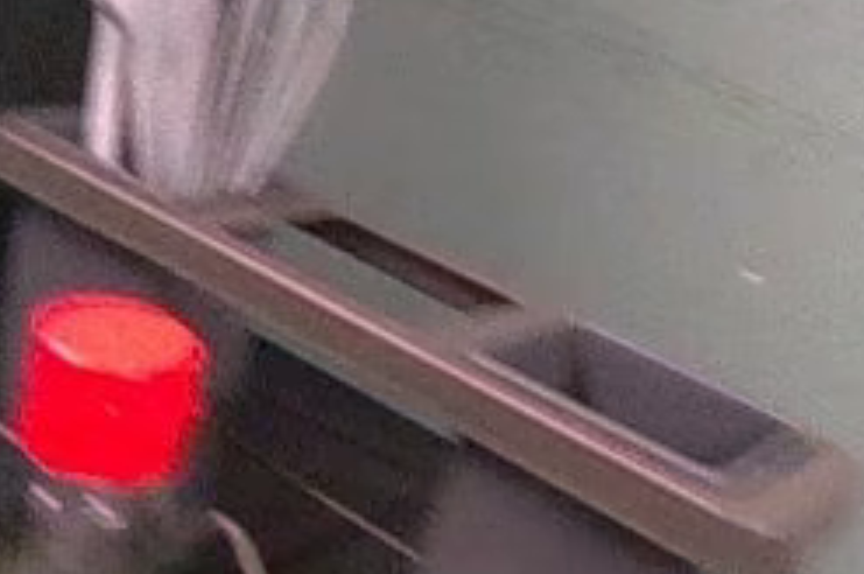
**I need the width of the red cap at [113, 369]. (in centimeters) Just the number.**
3.1

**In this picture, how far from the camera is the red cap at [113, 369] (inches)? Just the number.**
8.9

